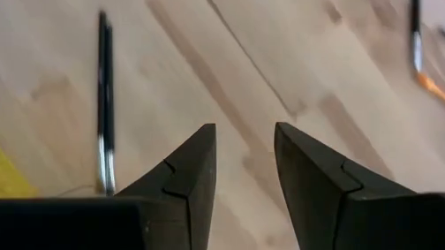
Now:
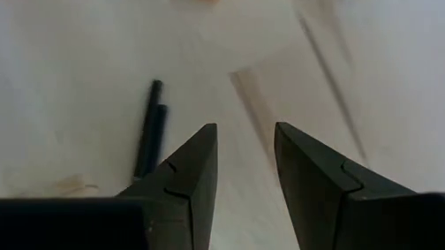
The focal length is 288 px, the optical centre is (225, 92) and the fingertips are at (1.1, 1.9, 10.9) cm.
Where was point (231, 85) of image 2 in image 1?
[147, 8]
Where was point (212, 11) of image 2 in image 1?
out of view
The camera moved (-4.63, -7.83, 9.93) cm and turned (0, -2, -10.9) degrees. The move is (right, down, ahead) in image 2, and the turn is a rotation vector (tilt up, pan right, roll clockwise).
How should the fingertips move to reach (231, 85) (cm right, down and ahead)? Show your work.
In image 1: (147, 8)
Lens distortion: small
Without the rotation = (147, 8) rotated by (0, 2, 10.9) degrees = (175, -4)
Shift in y = -4 - 85 = -89 px
Pixels from centre = -4 - 92 = -96 px
Depth = (focal length * move down - pixels from centre * move ahead) / shift = (288 * (-7.83) - (-96) * 9.93) / (-89) = (-2255.04 - (-953.28)) / (-89) = -1301.76 / (-89) = 14.6 cm
Right of the camera = (x - centre x) * depth / focal length = (231 - 225) * 14.6 / 288 = 0.3 cm
Down from the camera = (y - centre y) * depth / focal length = (85 - 92) * 14.6 / 288 = -0.4 cm
Offset = (right, down, depth) - fingertips = (0.3, -0.4, 14.6) - (1.1, 1.9, 10.9) = (-0.8, -2.3, 3.7) cm
Between the fingers? no
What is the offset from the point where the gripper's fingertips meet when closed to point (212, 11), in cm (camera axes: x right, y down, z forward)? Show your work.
In image 1: out of view, so can't triangulate
Depth ≈ 14.3 cm
Right of the camera = (x - centre x) * depth / focal length = (212 - 225) * 14.3 / 288 = -0.6 cm
Down from the camera = (y - centre y) * depth / focal length = (11 - 92) * 14.3 / 288 = -4.0 cm
Offset = (right, down, depth) - fingertips = (-0.6, -4.0, 14.3) - (1.1, 1.9, 10.9) = (-1.7, -5.9, 3.4) cm
Between the fingers? no
